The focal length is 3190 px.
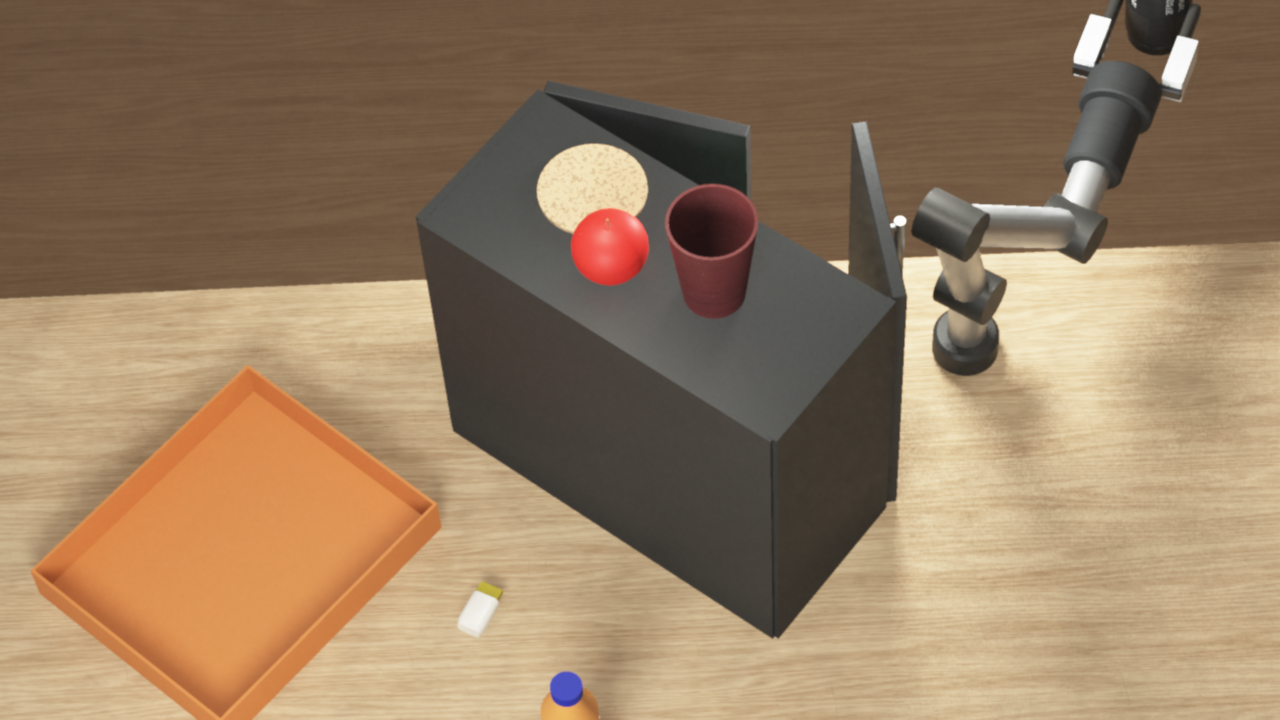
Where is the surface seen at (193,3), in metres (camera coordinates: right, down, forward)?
(-0.671, -0.536, 4.792)

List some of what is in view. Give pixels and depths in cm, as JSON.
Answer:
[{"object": "jar", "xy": [1155, 24], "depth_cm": 328.6}, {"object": "plug", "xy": [480, 609], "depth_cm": 312.8}]

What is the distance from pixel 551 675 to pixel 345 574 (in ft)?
0.78

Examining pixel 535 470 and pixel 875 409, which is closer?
pixel 875 409

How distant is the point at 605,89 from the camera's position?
467.2 cm

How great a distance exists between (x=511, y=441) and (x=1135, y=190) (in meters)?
1.62

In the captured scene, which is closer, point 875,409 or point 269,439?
point 875,409

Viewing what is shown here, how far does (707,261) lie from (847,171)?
1.82 metres

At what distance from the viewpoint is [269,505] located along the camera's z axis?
321.8 cm

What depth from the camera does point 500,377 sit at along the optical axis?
3083mm

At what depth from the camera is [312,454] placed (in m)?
3.25

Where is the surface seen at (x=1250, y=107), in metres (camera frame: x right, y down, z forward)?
(0.882, -0.365, 4.607)

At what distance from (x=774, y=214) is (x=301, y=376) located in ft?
4.49

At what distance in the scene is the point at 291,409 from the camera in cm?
325.2

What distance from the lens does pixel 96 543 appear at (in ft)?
10.51

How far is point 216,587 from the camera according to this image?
10.399 ft

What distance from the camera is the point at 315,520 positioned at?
320.6 centimetres
